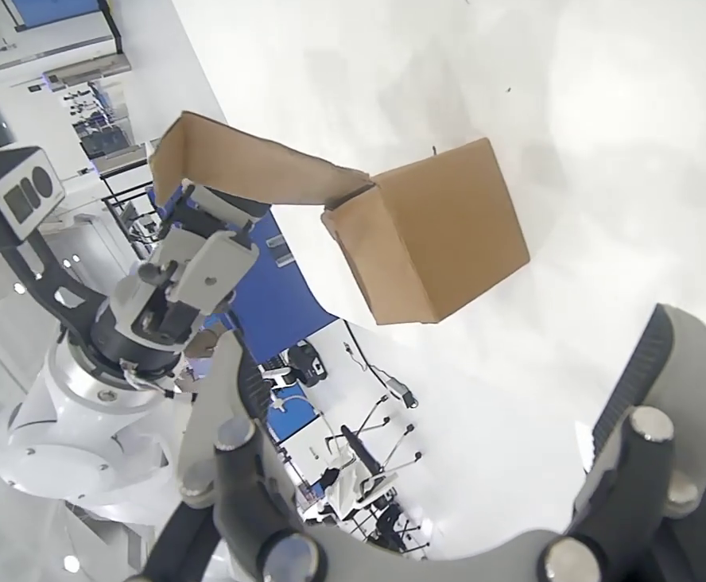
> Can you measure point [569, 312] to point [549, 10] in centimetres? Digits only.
15.5
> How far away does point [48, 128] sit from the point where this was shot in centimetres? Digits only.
506.4
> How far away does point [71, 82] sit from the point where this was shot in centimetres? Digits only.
503.4
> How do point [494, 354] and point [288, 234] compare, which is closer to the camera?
point [494, 354]
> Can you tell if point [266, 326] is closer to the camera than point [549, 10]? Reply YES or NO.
NO
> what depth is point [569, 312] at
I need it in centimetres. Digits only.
21.4
